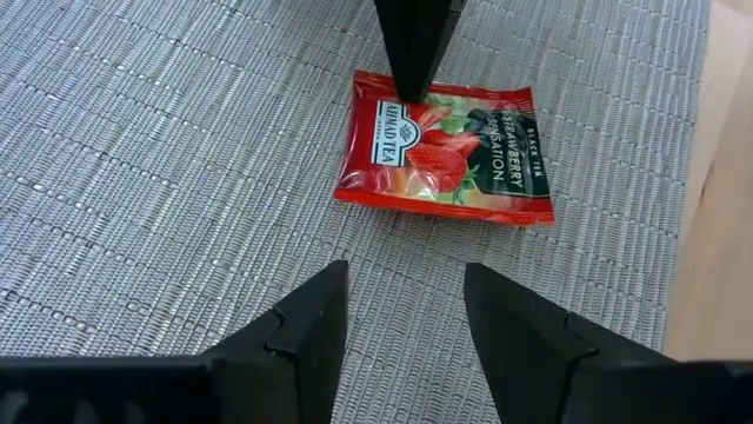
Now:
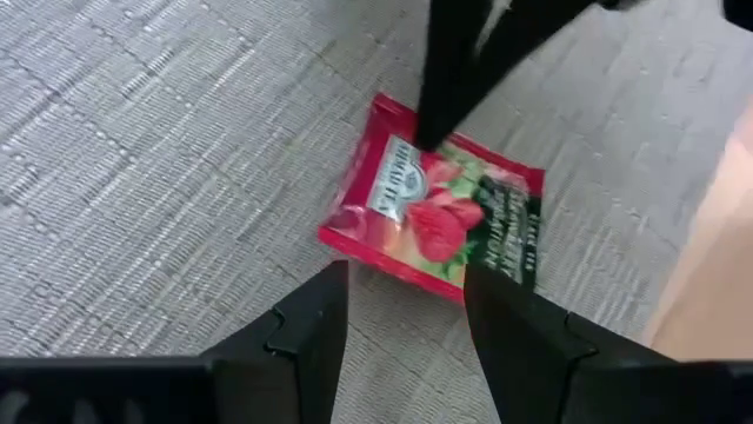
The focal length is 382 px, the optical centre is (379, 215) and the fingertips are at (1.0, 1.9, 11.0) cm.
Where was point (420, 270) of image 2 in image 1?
[435, 202]
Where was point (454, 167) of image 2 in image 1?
[443, 110]
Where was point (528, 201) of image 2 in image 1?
[522, 119]
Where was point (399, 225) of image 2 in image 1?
[404, 170]
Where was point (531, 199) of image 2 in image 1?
[524, 117]
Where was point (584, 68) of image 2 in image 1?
out of view
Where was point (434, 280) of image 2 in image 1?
[453, 206]
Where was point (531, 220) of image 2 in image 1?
[529, 134]
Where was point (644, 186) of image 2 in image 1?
[636, 75]
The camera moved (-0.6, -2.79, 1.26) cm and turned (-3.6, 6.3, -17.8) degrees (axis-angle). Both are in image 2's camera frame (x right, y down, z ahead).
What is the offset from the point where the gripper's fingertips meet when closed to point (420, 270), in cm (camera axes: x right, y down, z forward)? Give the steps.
Same point in image 1: (435, 202)
Lens distortion: small
Without the rotation = (435, 202) rotated by (3.6, -6.3, 17.8) degrees = (398, 190)
Shift in y = 190 - 270 = -80 px
Pixels from centre = 190 - 215 = -25 px
Depth = (focal length * move down - pixels from centre * move ahead) / shift = (382 * (-2.79) - (-25) * 1.26) / (-80) = (-1065.78 - (-31.5)) / (-80) = -1034.28 / (-80) = 12.9 cm
Right of the camera = (x - centre x) * depth / focal length = (420 - 379) * 12.9 / 382 = 1.4 cm
Down from the camera = (y - centre y) * depth / focal length = (270 - 215) * 12.9 / 382 = 1.9 cm
From the fingertips = (right, down, depth) - fingertips = (1.4, 1.9, 12.9) - (1.0, 1.9, 11.0) = (0.4, 0.0, 1.9) cm
Between the fingers? no
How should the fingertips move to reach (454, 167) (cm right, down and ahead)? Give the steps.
Same point in image 1: (443, 110)
Lens distortion: small
Without the rotation = (443, 110) rotated by (3.6, -6.3, 17.8) degrees = (434, 104)
Shift in y = 104 - 167 = -63 px
Pixels from centre = 104 - 215 = -111 px
Depth = (focal length * move down - pixels from centre * move ahead) / shift = (382 * (-2.79) - (-111) * 1.26) / (-63) = (-1065.78 - (-139.86)) / (-63) = -925.92 / (-63) = 14.7 cm
Right of the camera = (x - centre x) * depth / focal length = (454 - 379) * 14.7 / 382 = 2.9 cm
Down from the camera = (y - centre y) * depth / focal length = (167 - 215) * 14.7 / 382 = -1.8 cm
From the fingertips = (right, down, depth) - fingertips = (2.9, -1.8, 14.7) - (1.0, 1.9, 11.0) = (1.9, -3.7, 3.7) cm
Between the fingers? no
